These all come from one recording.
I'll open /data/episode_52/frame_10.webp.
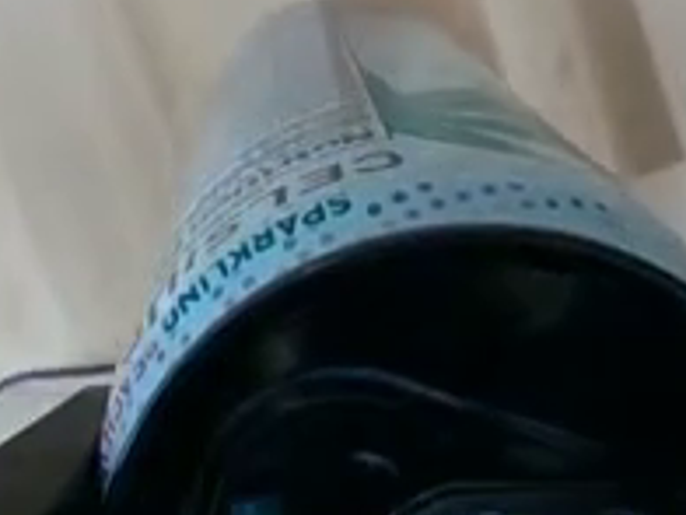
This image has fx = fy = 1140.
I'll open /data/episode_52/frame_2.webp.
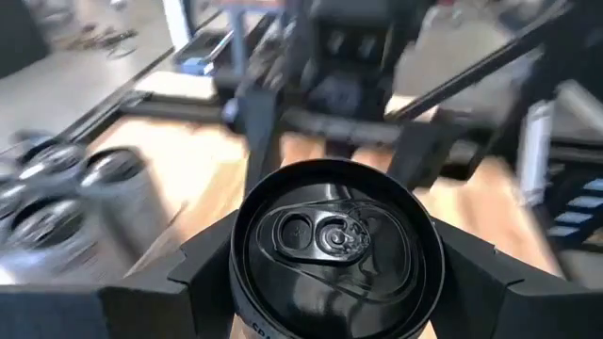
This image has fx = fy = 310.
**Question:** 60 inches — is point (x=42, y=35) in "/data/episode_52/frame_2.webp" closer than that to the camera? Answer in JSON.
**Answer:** {"result": false}

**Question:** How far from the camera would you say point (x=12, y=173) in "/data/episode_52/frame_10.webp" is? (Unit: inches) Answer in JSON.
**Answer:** {"result_in": 15.8}

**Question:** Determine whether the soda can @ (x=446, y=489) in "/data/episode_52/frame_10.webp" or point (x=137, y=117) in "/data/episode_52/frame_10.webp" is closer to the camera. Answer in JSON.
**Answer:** {"result": "soda can @ (x=446, y=489) in \"/data/episode_52/frame_10.webp\""}

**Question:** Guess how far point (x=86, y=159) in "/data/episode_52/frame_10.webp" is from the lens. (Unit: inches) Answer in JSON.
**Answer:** {"result_in": 15.5}

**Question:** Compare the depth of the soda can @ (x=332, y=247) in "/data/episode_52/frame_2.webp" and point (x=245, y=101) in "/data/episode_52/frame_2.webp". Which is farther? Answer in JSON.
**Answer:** {"result": "point (x=245, y=101) in \"/data/episode_52/frame_2.webp\""}

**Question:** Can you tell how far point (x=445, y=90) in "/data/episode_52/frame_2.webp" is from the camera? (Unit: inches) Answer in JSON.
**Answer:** {"result_in": 20.7}

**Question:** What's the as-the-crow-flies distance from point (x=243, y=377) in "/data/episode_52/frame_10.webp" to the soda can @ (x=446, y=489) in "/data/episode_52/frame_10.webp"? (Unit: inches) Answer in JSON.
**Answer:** {"result_in": 0.7}

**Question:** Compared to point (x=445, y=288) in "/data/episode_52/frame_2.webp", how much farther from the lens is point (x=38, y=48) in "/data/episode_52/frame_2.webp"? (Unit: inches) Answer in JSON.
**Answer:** {"result_in": 104.0}

